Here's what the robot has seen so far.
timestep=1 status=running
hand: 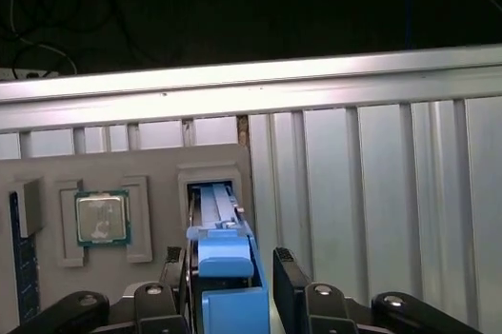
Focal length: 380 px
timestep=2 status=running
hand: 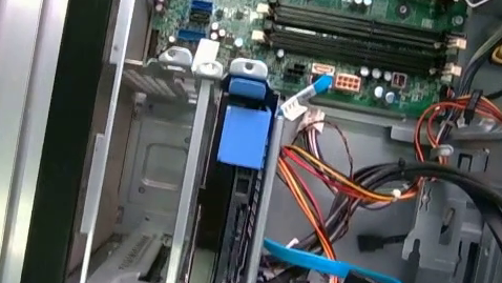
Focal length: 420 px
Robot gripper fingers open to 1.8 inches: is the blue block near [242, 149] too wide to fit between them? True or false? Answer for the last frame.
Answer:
False.
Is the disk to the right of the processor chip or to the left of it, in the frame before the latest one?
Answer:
right
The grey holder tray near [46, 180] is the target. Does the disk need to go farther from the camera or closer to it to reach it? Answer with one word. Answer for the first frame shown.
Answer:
farther
